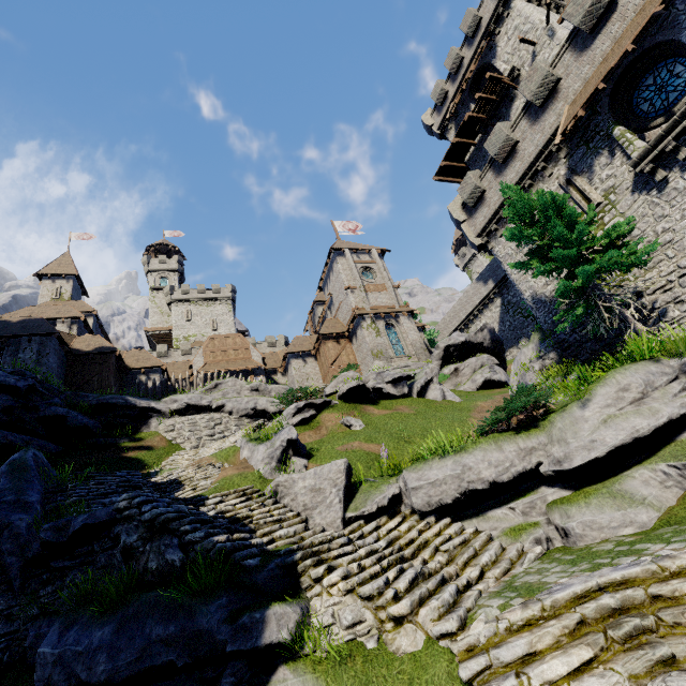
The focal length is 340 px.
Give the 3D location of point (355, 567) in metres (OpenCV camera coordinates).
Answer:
(0.23, 4.19, 6.40)

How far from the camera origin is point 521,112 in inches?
738

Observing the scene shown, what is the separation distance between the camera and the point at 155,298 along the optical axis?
200 feet

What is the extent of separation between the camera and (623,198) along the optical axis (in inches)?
591

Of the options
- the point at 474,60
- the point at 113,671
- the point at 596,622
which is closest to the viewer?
the point at 596,622

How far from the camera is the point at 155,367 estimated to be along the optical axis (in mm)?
31047

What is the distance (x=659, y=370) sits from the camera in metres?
8.00

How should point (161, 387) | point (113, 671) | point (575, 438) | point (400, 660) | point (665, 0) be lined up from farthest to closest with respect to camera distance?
1. point (161, 387)
2. point (665, 0)
3. point (575, 438)
4. point (113, 671)
5. point (400, 660)

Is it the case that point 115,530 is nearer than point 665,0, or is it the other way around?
point 115,530

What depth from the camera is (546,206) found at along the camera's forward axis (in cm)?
1373

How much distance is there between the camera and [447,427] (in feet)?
51.5

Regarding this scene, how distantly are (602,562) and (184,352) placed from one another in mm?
50078

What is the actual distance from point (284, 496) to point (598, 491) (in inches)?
311

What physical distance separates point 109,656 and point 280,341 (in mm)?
48879

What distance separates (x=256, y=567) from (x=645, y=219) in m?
18.8

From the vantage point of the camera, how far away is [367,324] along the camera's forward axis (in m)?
33.1

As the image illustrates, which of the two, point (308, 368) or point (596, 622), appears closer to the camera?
point (596, 622)

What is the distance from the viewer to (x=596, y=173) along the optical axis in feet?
52.2

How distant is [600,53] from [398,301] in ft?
77.3

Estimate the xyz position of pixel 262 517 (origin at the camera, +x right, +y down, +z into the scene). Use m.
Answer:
(-2.14, 4.60, 9.05)

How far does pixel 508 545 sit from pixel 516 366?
15364 millimetres

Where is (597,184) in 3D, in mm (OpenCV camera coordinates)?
(11805, -7332, 15906)

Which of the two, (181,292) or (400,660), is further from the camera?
(181,292)
